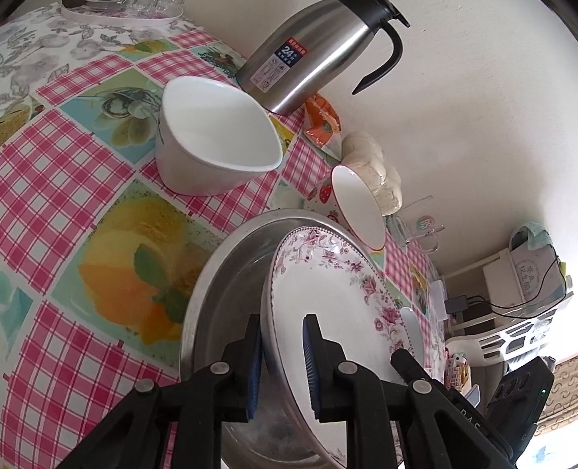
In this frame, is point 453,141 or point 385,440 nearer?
point 385,440

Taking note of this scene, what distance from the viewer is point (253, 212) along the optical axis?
24.6 centimetres

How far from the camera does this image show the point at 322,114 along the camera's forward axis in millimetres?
387

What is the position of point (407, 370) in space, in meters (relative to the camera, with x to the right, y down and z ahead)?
(0.100, 0.110, 0.164)

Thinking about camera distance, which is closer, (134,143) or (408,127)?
(134,143)

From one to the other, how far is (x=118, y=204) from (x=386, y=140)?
0.55m

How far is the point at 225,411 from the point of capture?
0.06 meters

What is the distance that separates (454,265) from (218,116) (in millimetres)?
867

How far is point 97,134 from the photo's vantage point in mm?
153

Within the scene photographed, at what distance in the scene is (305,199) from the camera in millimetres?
299

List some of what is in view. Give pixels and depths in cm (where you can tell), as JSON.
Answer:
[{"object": "strawberry-pattern bowl", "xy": [357, 207], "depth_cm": 33.1}, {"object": "white bowl", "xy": [214, 140], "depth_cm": 24.0}, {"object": "round metal basin", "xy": [223, 287]}, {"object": "steel thermos jug", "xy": [315, 51], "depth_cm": 27.8}]

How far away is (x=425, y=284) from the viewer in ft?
1.84

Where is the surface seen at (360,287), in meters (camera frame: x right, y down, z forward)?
(0.067, 0.049, 0.220)

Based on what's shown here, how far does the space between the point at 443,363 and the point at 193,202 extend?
0.70 m

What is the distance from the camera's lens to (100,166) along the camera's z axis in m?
0.15

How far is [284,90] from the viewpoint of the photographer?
334mm

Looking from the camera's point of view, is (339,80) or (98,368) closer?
(98,368)

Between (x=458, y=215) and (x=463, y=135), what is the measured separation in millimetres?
253
